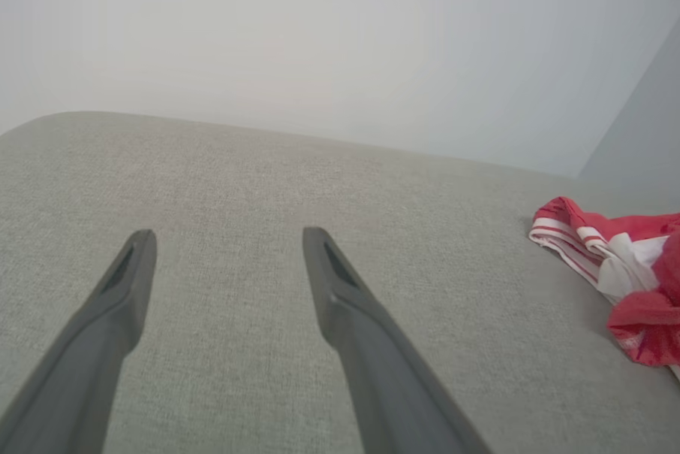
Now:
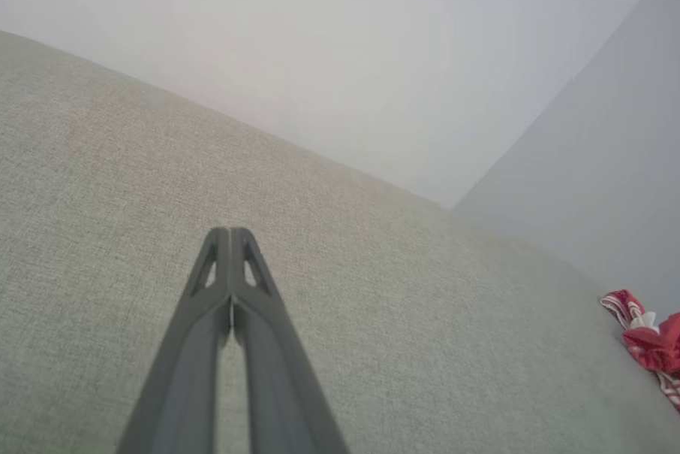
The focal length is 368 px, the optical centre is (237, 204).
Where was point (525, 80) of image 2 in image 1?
[634, 13]
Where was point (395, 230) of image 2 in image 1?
[523, 218]
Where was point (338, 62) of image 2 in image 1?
[409, 52]
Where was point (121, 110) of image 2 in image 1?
[211, 158]
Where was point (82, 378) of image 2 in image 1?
[243, 427]
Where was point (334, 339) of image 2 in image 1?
[487, 354]
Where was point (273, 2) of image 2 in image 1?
[327, 14]
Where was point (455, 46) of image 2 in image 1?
[539, 0]
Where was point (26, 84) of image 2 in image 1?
[127, 155]
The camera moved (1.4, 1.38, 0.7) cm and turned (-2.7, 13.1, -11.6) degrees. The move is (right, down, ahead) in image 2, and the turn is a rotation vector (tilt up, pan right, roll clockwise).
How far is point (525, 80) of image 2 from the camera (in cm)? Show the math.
Match in image 1: (634, 13)
Lens distortion: too large to triangulate
Depth by eye ≈ 62.7 cm
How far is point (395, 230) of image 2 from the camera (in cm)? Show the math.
Match in image 1: (523, 218)
Lens distortion: too large to triangulate
Depth by eye ≈ 37.9 cm
